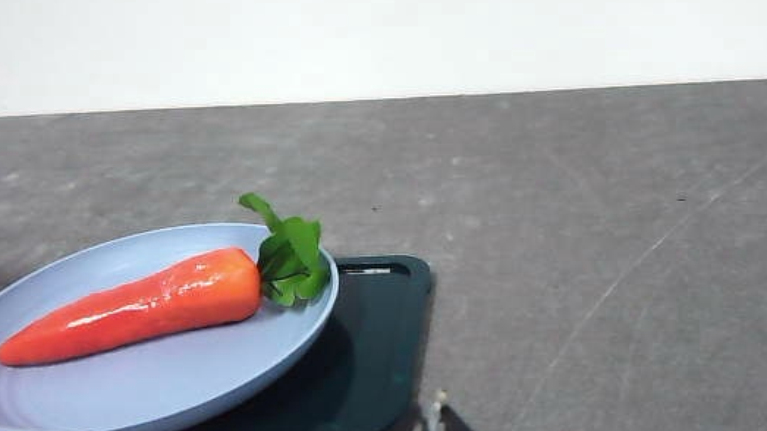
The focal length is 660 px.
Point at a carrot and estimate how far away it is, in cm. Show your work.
Position in the image: (137, 307)
Endpoints: (37, 319), (319, 234)
Size in the image = √((319 - 37)² + (319 - 234)²) = 295 px
Physical size ≈ 15.2 cm
Distance = focal length × physical size / size in the image = 660 × 15.2 / 295 = 34.0 cm
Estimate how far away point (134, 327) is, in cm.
34.9
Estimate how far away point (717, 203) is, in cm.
47.2
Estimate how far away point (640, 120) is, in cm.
62.8
